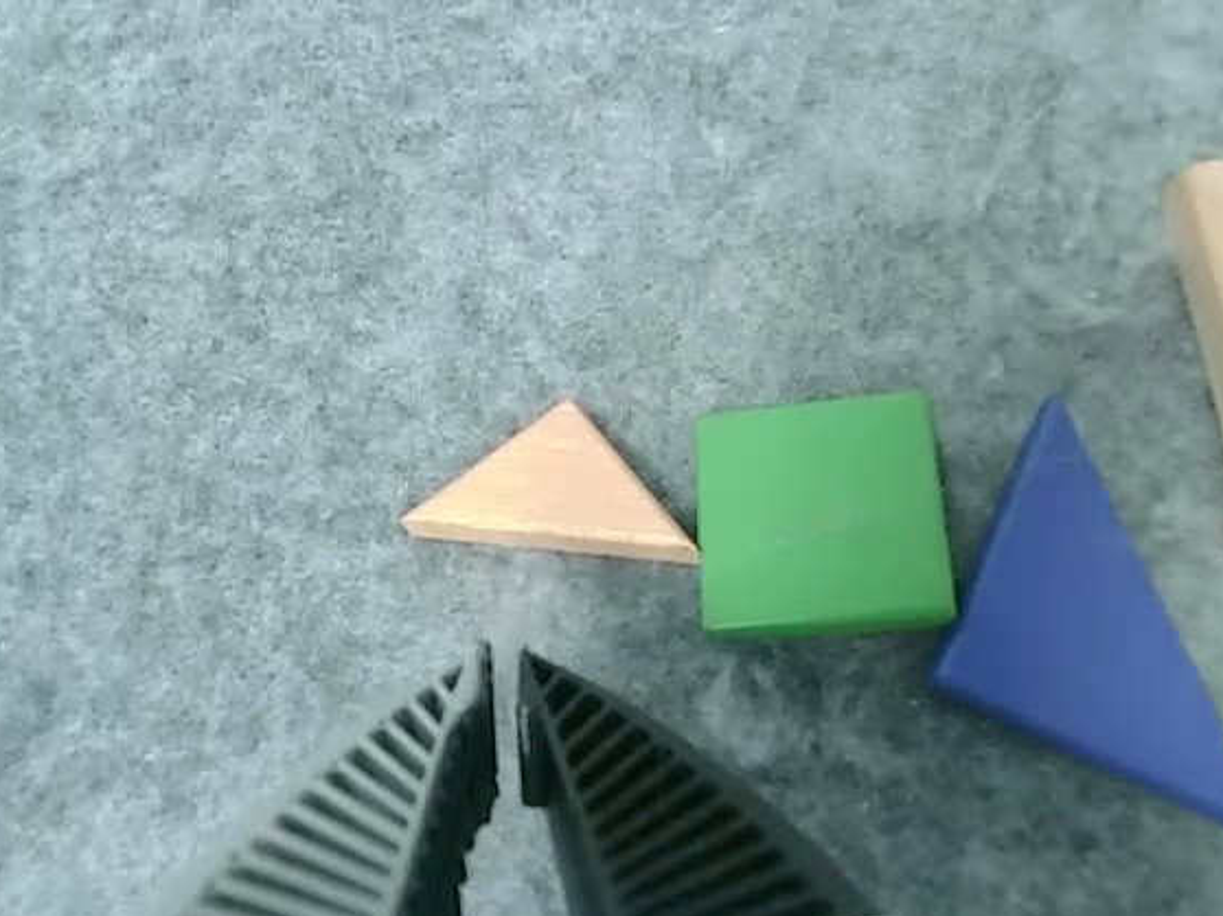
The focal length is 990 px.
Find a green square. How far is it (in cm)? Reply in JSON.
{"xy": [823, 520], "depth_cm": 15.4}
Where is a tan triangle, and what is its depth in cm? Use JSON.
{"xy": [553, 491], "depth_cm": 17.0}
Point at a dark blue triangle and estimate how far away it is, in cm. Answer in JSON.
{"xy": [1066, 647], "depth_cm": 14.9}
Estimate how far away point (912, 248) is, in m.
0.179
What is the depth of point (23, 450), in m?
0.197
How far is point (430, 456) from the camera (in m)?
0.185
